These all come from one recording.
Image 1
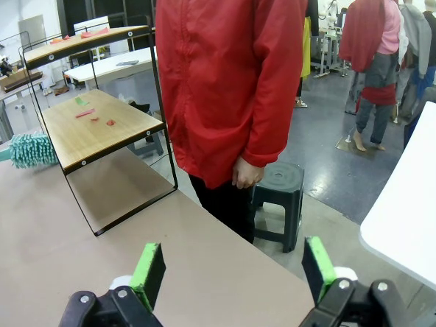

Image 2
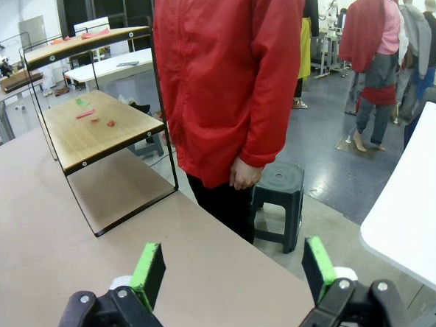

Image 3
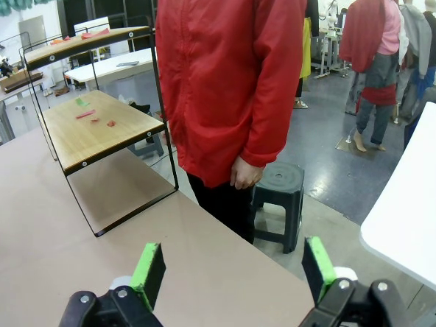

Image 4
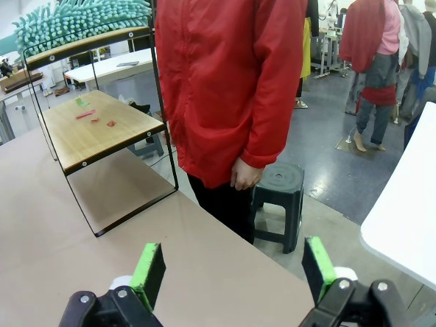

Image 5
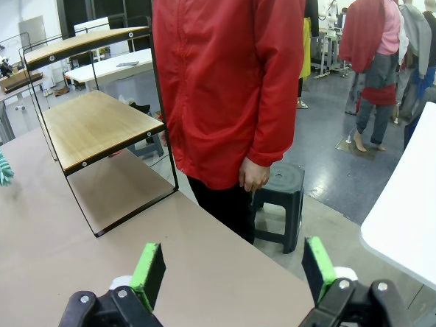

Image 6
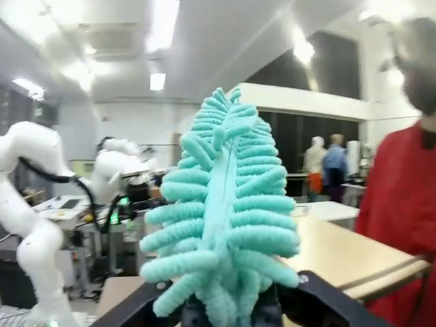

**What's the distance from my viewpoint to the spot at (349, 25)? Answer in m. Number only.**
5.788

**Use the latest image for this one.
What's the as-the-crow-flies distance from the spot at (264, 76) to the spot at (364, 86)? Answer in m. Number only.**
3.065

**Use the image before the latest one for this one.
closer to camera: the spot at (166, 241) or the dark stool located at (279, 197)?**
spot at (166, 241)

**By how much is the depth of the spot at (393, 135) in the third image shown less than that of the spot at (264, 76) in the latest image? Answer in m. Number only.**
3.862

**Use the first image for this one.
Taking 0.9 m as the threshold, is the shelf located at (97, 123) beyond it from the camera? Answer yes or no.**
No

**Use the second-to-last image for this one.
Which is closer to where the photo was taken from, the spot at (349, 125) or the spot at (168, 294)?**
spot at (168, 294)

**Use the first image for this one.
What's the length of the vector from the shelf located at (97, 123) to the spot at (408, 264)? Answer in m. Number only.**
0.669

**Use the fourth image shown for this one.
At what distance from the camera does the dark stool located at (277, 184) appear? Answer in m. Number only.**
1.239

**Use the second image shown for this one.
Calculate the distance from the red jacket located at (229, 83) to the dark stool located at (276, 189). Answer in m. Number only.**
0.773

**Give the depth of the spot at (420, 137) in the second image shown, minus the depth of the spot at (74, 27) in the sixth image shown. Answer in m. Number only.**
-1.412

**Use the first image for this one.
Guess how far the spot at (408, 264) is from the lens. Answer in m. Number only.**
0.361

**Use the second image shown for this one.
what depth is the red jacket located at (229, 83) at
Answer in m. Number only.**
0.543

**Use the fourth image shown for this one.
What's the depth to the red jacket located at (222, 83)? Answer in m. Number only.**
0.543

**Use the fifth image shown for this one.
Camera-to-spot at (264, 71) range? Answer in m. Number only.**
0.570

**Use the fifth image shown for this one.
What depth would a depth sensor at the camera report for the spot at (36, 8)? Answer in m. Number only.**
3.753

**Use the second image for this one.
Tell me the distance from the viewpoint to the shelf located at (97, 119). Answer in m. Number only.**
0.537

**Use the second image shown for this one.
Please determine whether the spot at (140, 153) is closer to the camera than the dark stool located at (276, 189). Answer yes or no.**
No

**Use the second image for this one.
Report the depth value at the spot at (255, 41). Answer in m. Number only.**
0.486

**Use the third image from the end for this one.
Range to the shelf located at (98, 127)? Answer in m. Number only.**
0.505

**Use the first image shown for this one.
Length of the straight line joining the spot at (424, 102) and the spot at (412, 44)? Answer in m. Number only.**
1.206

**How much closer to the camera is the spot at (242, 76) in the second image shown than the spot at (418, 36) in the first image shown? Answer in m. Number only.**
1.495

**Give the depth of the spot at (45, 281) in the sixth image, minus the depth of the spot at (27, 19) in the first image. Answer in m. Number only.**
-3.045

